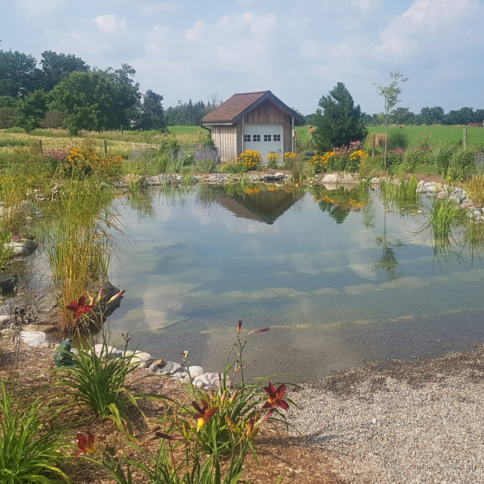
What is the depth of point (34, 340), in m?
4.43
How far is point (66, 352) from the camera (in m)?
3.58
